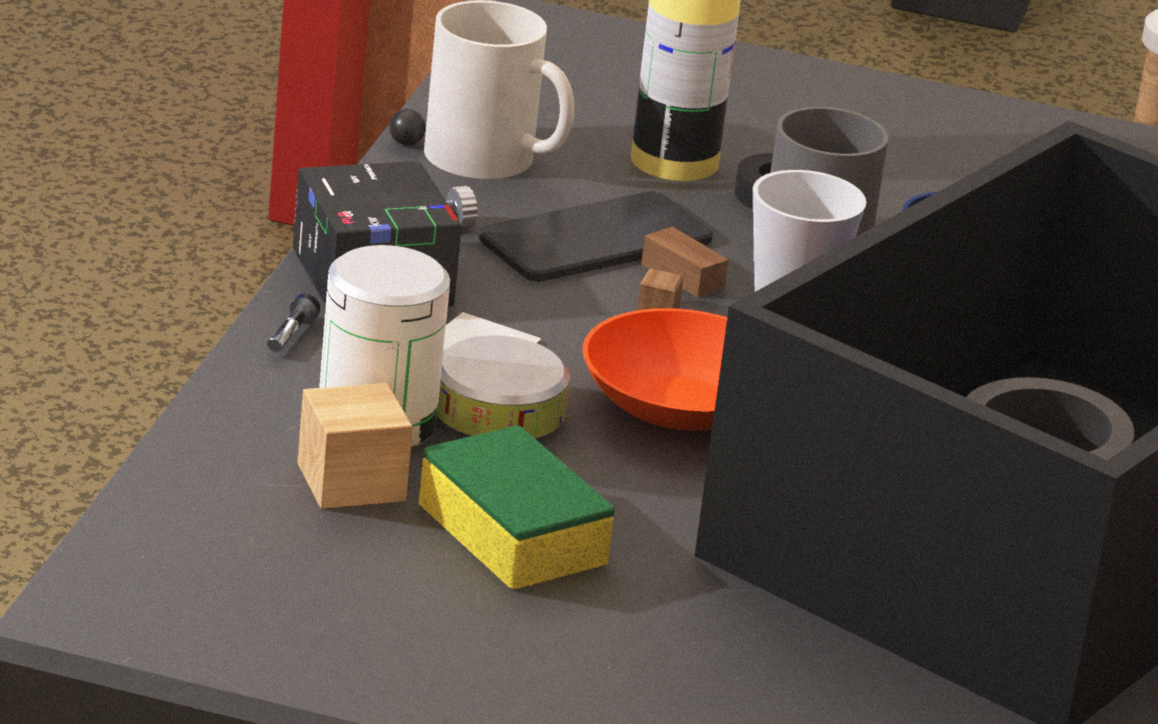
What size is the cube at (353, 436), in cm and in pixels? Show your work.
Physical size ≈ 7.3 cm
Edge pixels: (350, 385), (359, 504)
Apparent size = √((359 - 350)² + (504 - 385)²) = 119 px
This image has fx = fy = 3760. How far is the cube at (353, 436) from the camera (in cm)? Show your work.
Distance = focal length · physical size / apparent size = 3760 · 7.3 / 119 = 230.7 cm
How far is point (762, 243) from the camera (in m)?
2.503
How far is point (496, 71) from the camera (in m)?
2.620
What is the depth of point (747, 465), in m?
2.194
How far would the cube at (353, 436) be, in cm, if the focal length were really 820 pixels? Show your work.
Distance = focal length · physical size / apparent size = 820 · 7.3 / 119 = 50.3 cm
